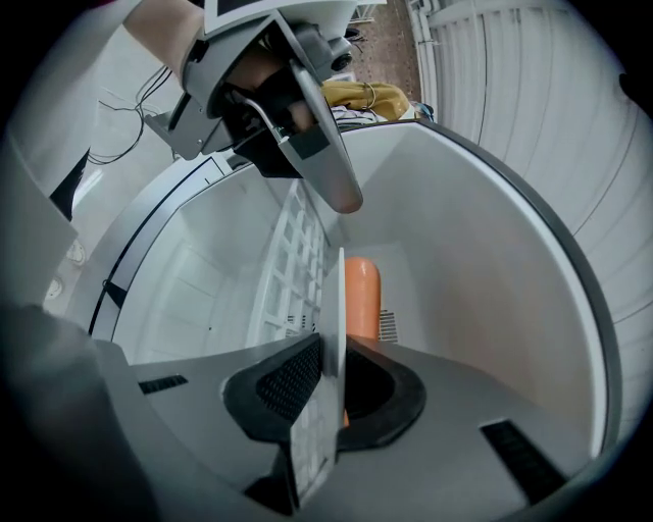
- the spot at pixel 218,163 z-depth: 40 cm
